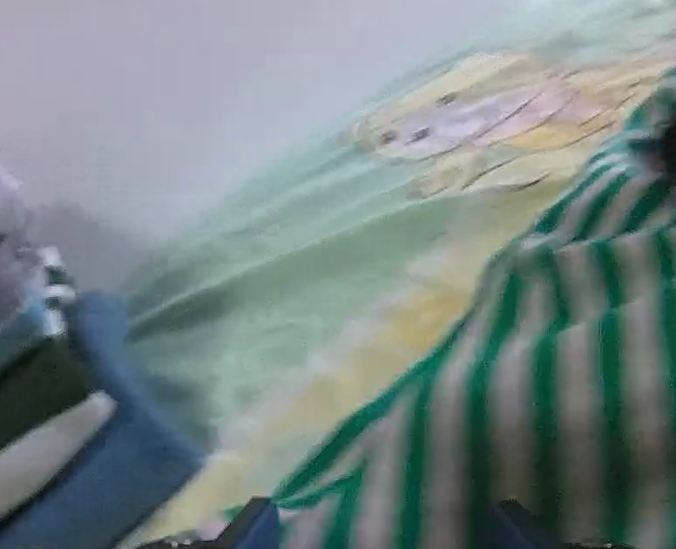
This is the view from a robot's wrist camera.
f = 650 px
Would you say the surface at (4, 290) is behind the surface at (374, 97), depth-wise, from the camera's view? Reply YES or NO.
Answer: NO
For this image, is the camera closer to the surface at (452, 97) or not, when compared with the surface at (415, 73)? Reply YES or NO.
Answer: YES
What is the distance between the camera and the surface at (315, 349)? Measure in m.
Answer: 0.293
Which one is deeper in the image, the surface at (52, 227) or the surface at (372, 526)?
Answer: surface at (52, 227)
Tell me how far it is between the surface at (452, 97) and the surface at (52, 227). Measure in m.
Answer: 0.297
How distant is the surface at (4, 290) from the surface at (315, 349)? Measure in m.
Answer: 0.141
